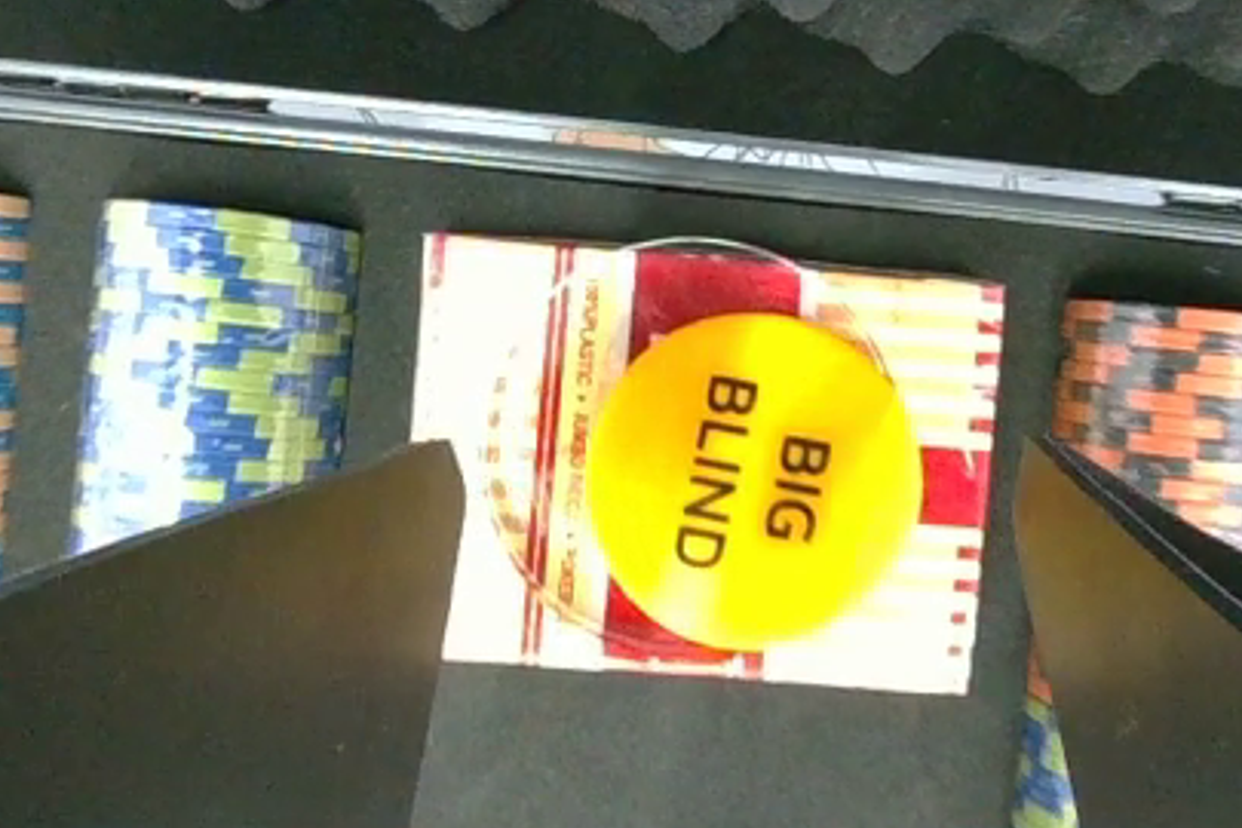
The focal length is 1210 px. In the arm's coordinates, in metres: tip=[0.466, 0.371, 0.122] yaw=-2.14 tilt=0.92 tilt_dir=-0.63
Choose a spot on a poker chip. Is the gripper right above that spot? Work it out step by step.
Poker chip: pixel (222, 326)
Going straight down, the gripper lands at: (724, 459)
Error right in the image ≈ -0.073 m
Error up in the image ≈ 0.020 m
Image right, in the arm's axes = (cos(yaw), sin(yaw)) = (cos(-2.14), sin(-2.14)) = (-0.539, -0.842)
Image up, in the arm's axes = (-sin(yaw), cos(yaw)) = (0.842, -0.539)
Move = error right × image right + error up × image up = -0.073 × (-0.539, -0.842) + 0.020 × (0.842, -0.539) = (0.056, 0.051) m
Target = tip + move = (0.466, 0.371) + (0.056, 0.051) = (0.522, 0.422) m
Length of the move = √(0.056² + 0.051²) = 0.076 m
Lined up (within 0.02 m)? 0.076 ≥ 0.02, so no
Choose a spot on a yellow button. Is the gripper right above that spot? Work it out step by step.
Yellow button: pixel (752, 458)
Going straight down, the gripper lands at: (724, 459)
Error right in the image ≈ 0.004 m
Error up in the image ≈ 0.000 m
Image right, in the arm's axes = (cos(yaw), sin(yaw)) = (cos(-2.14), sin(-2.14)) = (-0.539, -0.842)
Image up, in the arm's axes = (-sin(yaw), cos(yaw)) = (0.842, -0.539)
Move = error right × image right + error up × image up = 0.004 × (-0.539, -0.842) + 0.000 × (0.842, -0.539) = (-0.002, -0.003) m
Target = tip + move = (0.466, 0.371) + (-0.002, -0.003) = (0.464, 0.368) m
Length of the move = √((-0.002)² + (-0.003)²) = 0.004 m
Lined up (within 0.02 m)? 0.004 < 0.02, so yes
